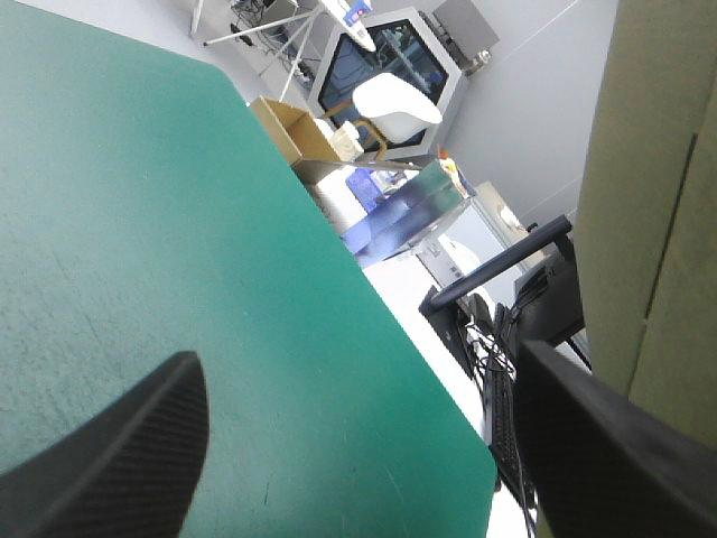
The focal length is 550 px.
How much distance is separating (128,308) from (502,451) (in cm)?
58.0

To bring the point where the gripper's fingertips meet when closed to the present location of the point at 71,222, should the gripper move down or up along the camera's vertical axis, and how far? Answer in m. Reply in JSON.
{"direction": "up", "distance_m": 0.046}

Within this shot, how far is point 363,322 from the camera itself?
0.706 meters

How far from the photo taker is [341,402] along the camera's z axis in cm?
55.5

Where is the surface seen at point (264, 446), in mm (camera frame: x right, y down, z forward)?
(-70, 162, 439)

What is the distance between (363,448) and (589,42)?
296.4 cm

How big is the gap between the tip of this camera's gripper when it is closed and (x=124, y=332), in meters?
0.335

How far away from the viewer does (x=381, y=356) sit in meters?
0.682

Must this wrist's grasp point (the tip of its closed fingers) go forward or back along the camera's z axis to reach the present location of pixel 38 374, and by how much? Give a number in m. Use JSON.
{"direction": "forward", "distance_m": 0.215}

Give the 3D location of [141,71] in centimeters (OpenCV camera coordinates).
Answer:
(-25.5, -20.5, 67.0)

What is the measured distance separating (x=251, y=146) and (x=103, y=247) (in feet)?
1.212

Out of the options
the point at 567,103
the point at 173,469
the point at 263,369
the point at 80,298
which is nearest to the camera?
the point at 173,469

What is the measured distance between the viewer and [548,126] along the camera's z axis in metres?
3.050

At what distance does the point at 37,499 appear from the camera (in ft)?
0.221

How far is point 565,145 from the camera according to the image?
3035 millimetres

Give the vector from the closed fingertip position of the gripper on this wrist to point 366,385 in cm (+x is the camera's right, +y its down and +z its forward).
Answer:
(1.3, 12.7, 49.3)

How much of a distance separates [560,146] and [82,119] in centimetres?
290.1

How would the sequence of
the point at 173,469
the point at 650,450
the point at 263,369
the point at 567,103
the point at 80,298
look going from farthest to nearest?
the point at 567,103
the point at 263,369
the point at 80,298
the point at 173,469
the point at 650,450

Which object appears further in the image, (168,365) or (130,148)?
(130,148)

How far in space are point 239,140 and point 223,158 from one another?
3.00 inches

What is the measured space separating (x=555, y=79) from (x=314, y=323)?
2.817 metres

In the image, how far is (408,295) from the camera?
94.4 cm

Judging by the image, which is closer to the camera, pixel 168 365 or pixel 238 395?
pixel 168 365

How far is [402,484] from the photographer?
0.544 m

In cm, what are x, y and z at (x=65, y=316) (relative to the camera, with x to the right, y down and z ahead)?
(-19.3, 5.0, 37.4)

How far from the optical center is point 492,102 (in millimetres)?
3135

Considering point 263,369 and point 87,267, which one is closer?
point 87,267
